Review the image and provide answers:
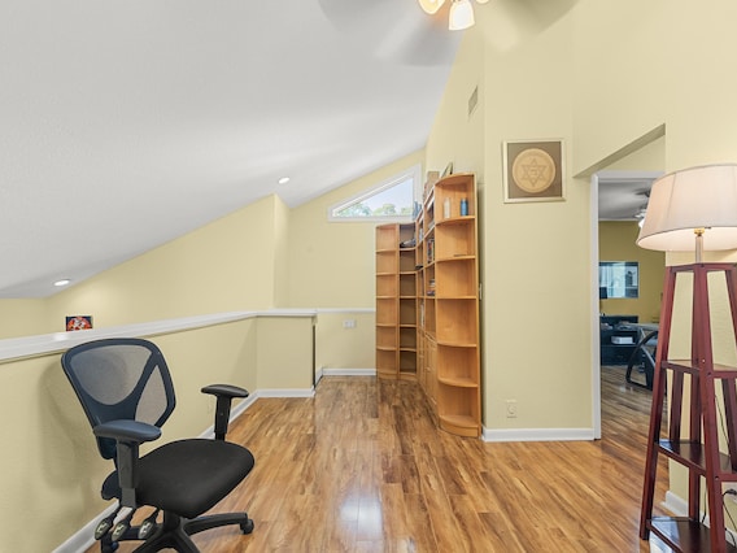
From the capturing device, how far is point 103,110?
80.7 inches

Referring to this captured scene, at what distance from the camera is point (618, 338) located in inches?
227

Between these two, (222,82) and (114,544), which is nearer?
(114,544)

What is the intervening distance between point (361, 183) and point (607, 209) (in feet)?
13.4

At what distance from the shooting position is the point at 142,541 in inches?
69.8

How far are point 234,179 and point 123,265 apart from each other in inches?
91.8

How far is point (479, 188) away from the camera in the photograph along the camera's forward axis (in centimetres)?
322

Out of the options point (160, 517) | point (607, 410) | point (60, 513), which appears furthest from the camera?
point (607, 410)

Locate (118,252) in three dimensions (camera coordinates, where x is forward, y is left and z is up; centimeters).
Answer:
(441, 286, 28)

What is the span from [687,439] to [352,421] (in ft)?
7.90

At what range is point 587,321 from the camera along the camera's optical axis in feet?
9.87

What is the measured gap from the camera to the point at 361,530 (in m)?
1.86

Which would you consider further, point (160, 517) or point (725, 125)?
point (160, 517)

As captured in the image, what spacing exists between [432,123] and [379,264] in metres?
2.12

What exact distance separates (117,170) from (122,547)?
2.23 m

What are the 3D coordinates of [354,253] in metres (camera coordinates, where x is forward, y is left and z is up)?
(6.28, 0.22, 0.37)

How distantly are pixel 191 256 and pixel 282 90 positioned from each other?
307 centimetres

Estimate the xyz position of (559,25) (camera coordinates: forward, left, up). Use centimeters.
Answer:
(300, -152, 199)

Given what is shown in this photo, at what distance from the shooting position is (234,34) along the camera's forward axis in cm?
212

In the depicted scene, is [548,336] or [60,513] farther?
[548,336]

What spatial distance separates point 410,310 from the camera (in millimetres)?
5373

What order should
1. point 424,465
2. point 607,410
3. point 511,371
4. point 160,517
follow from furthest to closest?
point 607,410 → point 511,371 → point 424,465 → point 160,517

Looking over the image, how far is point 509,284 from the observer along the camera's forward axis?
3.04m
